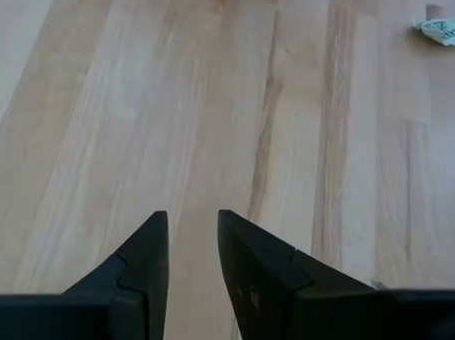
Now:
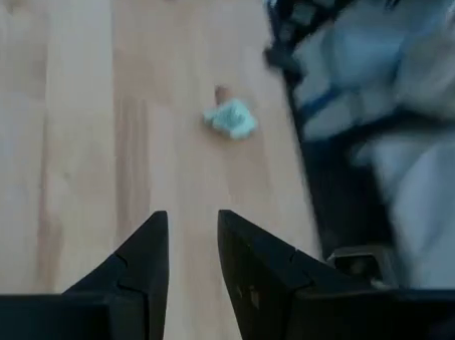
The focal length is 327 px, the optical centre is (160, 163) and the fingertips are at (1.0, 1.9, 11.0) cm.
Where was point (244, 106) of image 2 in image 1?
out of view
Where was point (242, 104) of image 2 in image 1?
out of view
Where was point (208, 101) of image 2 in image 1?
[418, 16]
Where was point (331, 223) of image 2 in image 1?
out of view
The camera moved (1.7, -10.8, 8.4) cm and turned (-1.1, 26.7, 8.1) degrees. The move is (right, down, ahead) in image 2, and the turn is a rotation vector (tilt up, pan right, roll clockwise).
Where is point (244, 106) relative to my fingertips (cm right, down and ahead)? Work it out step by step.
In image 1: out of view, so can't triangulate
Depth by eye ≈ 28.4 cm
Right of the camera = (x - centre x) * depth / focal length = (244 - 160) * 28.4 / 327 = 7.3 cm
Down from the camera = (y - centre y) * depth / focal length = (106 - 163) * 28.4 / 327 = -5.0 cm
From the fingertips = (right, down, depth) - fingertips = (7.3, -5.0, 28.4) - (1.0, 1.9, 11.0) = (6.3, -6.9, 17.4) cm
Would closing now pinch that exact spot? no
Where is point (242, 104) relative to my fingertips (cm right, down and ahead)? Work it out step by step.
In image 1: out of view, so can't triangulate
Depth by eye ≈ 28.4 cm
Right of the camera = (x - centre x) * depth / focal length = (242 - 160) * 28.4 / 327 = 7.1 cm
Down from the camera = (y - centre y) * depth / focal length = (104 - 163) * 28.4 / 327 = -5.1 cm
From the fingertips = (right, down, depth) - fingertips = (7.1, -5.1, 28.4) - (1.0, 1.9, 11.0) = (6.1, -7.0, 17.4) cm
Would closing now pinch that exact spot? no
